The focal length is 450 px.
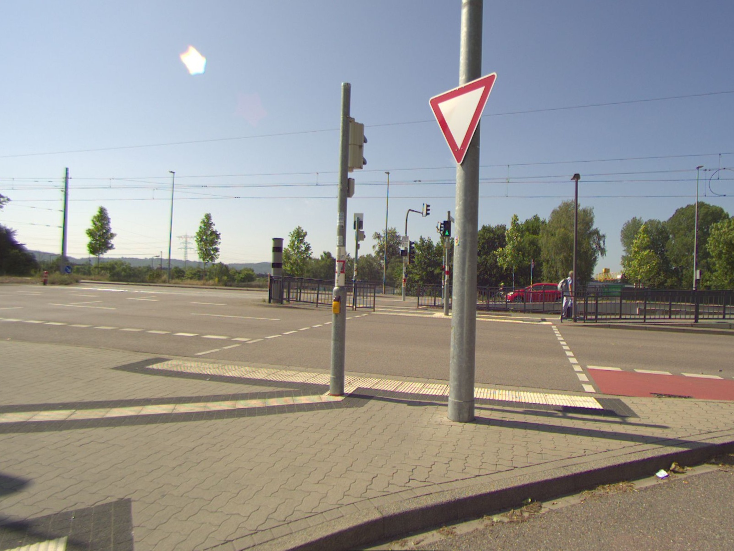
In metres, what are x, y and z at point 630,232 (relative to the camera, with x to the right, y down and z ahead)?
(25.00, -3.94, 41.15)

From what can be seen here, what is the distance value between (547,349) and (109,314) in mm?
10541

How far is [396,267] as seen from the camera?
3075 inches

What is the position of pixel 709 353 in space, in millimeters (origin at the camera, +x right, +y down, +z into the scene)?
(6950, 1519, 8670)

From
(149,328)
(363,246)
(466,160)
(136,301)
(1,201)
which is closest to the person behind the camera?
(466,160)

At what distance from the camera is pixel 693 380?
250 inches

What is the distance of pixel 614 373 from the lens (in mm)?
6784

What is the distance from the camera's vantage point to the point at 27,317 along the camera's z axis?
35.9 feet

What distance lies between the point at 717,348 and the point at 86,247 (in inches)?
2368

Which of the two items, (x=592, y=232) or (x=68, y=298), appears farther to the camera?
(x=592, y=232)

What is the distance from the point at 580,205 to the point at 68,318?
229ft

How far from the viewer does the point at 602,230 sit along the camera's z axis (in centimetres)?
6578

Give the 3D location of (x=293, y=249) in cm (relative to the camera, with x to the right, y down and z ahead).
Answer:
(-803, -283, 5084)

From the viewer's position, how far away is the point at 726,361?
7.84m

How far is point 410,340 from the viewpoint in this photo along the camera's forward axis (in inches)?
365

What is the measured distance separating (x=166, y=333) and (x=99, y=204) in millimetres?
53581

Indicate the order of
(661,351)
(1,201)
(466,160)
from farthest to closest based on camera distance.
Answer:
(1,201), (661,351), (466,160)

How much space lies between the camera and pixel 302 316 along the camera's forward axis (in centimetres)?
1325

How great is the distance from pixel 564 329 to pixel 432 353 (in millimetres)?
5843

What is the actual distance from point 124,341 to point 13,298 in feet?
33.8

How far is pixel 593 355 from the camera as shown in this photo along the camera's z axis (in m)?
8.15

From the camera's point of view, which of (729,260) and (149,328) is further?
(729,260)

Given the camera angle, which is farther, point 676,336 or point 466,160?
point 676,336
